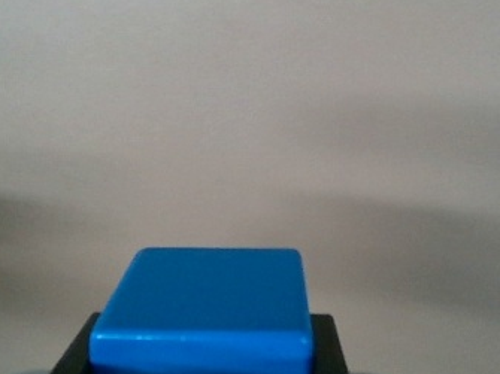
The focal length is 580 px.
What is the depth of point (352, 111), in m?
0.332
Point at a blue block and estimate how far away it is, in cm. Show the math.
Location: (200, 338)
Opposite edges: (94, 370), (311, 370)
Span in pixels = 311 - 94 = 217 px
Real span ≈ 4.7 cm
Depth = focal length · real span / span in pixels = 580 · 4.7 / 217 = 12.6 cm
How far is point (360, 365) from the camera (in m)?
0.359
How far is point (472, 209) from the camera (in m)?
0.332
